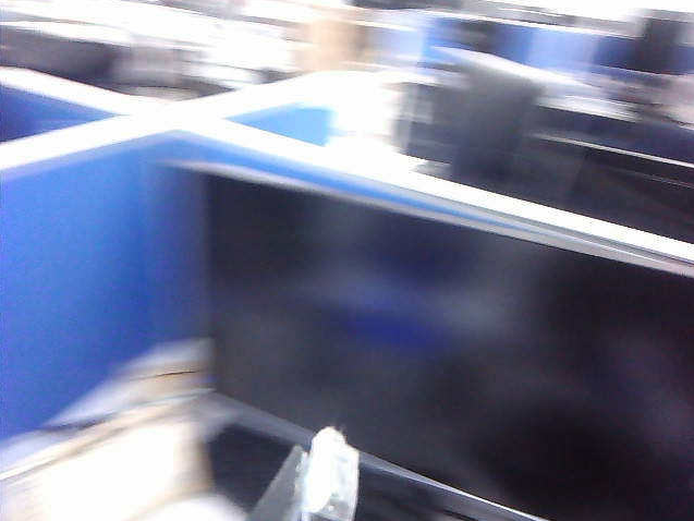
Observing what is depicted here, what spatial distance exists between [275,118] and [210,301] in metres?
0.522

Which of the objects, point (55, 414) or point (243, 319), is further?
point (55, 414)

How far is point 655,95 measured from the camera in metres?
1.779

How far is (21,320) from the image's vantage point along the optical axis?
703 mm

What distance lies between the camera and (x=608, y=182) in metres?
1.271

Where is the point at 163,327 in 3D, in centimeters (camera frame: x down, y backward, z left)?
(13.1, -97.9, 35.8)

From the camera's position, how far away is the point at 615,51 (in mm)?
1915

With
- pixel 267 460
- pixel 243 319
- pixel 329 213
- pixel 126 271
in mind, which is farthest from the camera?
pixel 126 271

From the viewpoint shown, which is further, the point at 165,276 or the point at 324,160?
the point at 165,276

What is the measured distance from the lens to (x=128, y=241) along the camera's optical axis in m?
0.815

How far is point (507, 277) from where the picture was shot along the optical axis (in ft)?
1.499

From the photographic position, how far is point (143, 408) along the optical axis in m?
0.860

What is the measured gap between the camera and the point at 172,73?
208.0 cm

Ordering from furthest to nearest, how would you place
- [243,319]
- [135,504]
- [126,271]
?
[126,271]
[135,504]
[243,319]

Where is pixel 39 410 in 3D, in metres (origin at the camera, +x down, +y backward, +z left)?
(0.236, -0.789, 0.483)

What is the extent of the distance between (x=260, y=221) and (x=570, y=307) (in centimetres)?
32.1

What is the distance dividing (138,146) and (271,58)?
1.759 meters

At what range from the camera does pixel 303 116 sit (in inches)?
42.87

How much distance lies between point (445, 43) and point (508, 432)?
5.662 feet

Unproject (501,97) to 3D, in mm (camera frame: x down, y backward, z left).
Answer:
(-388, -1179, -369)

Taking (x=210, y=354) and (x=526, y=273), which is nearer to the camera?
(x=526, y=273)

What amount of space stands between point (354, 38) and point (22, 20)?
131.4 centimetres

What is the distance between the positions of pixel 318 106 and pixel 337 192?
69.2 cm
